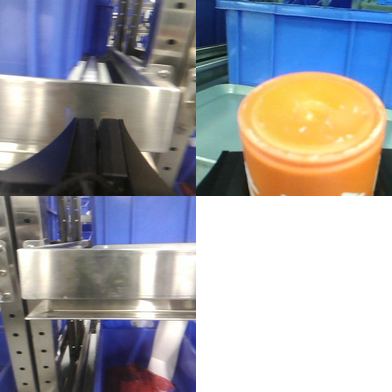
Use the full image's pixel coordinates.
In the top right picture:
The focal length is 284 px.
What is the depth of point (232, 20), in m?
0.498
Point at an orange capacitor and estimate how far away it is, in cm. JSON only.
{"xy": [312, 152], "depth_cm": 7.3}
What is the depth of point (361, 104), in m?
0.090
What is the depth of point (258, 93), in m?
0.095
